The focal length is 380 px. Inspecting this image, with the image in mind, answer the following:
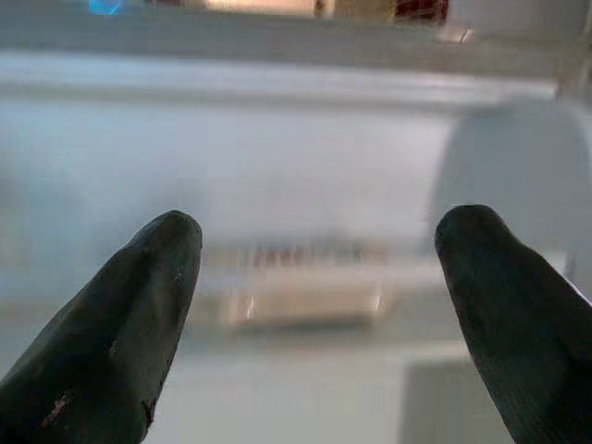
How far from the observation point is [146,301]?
6.8 centimetres

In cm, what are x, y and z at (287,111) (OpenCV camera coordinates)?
(-0.4, -5.3, 18.8)

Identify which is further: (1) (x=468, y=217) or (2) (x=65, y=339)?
(1) (x=468, y=217)

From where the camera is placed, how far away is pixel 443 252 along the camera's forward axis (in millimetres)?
95

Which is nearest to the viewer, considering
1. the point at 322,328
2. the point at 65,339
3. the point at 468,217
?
the point at 65,339

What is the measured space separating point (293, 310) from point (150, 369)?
3.62 inches

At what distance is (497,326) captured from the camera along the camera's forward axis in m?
0.072

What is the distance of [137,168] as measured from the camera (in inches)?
7.23

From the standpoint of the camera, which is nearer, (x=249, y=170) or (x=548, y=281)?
(x=548, y=281)

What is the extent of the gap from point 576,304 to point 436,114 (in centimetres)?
15.7

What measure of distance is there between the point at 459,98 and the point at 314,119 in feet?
0.256

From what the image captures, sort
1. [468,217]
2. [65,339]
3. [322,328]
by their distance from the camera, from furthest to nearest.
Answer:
[322,328]
[468,217]
[65,339]

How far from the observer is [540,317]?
0.064m

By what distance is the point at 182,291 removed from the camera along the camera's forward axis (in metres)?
0.085

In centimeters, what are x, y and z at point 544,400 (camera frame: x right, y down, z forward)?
(4.1, 3.0, 6.2)

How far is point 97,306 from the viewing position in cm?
6.3

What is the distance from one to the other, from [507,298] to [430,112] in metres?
0.151

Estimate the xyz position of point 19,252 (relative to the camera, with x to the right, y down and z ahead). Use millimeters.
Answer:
(-132, 16, 181)

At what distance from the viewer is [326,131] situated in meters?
0.195

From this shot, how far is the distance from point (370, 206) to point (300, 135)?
57 millimetres

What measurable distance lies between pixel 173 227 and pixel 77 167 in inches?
4.73

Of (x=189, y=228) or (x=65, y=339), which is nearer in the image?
(x=65, y=339)

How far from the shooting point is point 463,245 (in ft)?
0.285
